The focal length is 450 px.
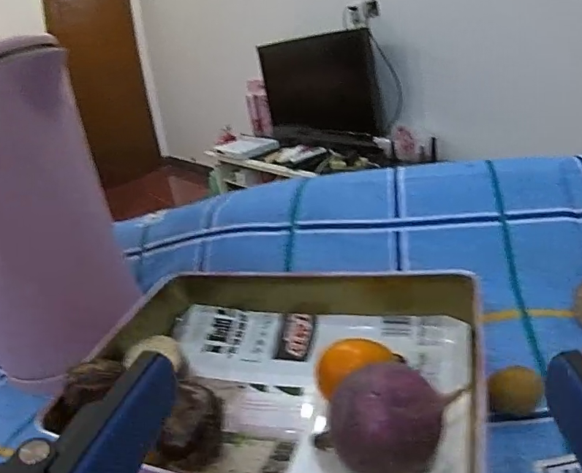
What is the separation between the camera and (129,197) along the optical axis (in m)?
3.701

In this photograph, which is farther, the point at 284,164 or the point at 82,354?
the point at 284,164

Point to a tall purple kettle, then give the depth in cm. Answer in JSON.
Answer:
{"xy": [10, 210], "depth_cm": 23.8}

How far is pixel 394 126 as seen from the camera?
172.3 cm

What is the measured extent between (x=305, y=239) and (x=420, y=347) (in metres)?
0.123

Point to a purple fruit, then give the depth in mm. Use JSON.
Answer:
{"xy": [388, 419], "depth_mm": 154}

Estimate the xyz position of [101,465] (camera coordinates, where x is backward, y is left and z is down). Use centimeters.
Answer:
(-7.3, 3.8, 4.3)

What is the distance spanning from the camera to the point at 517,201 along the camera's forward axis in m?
0.298

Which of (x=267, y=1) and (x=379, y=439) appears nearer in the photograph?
(x=379, y=439)

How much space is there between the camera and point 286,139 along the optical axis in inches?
87.64

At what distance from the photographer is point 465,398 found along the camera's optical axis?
199mm

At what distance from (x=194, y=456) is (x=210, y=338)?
10.7 cm

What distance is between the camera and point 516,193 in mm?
301

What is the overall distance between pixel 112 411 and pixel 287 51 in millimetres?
2061

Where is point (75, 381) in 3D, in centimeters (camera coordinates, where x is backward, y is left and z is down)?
(-19.5, 10.8, 7.0)

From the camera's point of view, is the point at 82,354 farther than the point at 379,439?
Yes

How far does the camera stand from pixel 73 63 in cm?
361.2

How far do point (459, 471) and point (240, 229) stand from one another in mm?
247

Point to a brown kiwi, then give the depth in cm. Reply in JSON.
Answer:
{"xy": [515, 390], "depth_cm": 18.0}

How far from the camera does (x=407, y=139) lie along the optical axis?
1.594 metres
